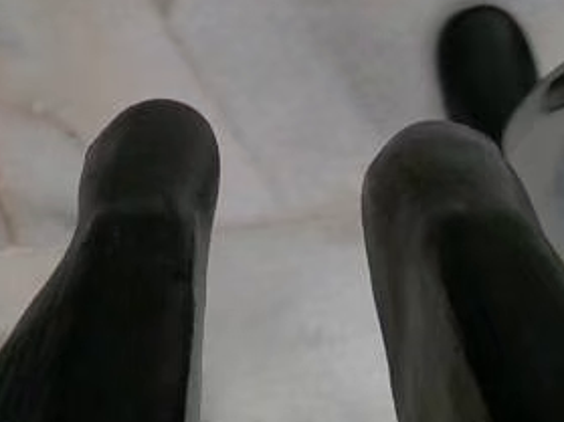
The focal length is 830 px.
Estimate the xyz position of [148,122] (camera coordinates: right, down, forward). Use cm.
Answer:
(-1.6, -1.1, 9.9)

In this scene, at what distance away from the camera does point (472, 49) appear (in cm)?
60.1

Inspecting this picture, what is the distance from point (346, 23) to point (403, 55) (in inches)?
1.93

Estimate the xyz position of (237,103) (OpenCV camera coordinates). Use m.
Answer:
(-0.035, -0.085, 0.641)

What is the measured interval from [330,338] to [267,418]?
9.2 centimetres

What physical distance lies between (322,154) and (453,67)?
0.391 ft

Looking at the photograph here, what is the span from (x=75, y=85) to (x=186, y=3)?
11.4cm

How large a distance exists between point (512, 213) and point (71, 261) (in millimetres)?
41

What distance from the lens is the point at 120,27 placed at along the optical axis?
63.1cm

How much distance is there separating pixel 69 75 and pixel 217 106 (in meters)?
0.122

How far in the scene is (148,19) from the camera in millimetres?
628

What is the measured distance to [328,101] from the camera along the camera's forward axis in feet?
2.080

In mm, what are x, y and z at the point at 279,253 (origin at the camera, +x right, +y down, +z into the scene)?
(-2, 33, 673)

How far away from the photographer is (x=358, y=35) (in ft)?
2.022

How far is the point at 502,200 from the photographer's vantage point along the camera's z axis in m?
0.080

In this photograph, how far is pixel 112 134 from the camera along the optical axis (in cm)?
9.8

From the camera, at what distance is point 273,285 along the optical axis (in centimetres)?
68.1

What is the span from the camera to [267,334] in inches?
27.32
